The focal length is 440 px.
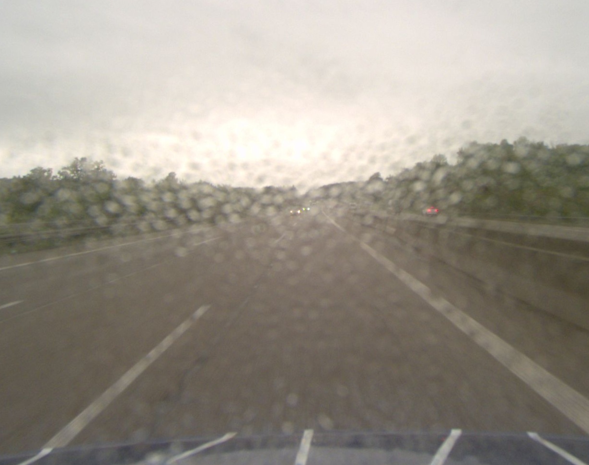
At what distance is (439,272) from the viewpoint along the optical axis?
1003 cm

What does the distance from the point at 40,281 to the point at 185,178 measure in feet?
177

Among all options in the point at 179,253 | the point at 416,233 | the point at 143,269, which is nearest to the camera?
the point at 143,269

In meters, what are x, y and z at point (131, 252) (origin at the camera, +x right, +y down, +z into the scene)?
(-6.73, 0.77, 18.37)

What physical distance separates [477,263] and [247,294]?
181 inches

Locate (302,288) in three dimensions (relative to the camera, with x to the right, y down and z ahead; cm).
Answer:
(18, 113, 903)

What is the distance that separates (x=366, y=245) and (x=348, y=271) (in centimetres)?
622

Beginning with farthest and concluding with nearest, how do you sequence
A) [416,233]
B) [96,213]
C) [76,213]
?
[96,213]
[76,213]
[416,233]

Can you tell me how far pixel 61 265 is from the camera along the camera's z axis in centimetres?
1452

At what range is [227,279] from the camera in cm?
1053

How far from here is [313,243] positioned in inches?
752

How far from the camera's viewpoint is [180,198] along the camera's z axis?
6120 cm

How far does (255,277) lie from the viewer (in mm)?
10719

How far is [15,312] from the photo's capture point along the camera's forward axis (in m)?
7.82

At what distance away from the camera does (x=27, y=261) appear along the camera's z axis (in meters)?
16.2

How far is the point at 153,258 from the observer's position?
1569cm

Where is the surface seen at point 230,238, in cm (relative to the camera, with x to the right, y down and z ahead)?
(-346, 31, 2395)

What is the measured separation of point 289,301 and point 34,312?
174 inches

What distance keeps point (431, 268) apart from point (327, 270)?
2.54 m

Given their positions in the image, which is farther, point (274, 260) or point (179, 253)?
point (179, 253)

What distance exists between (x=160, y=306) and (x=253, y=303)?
167cm

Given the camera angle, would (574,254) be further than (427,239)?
No

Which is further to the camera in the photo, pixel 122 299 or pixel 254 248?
pixel 254 248
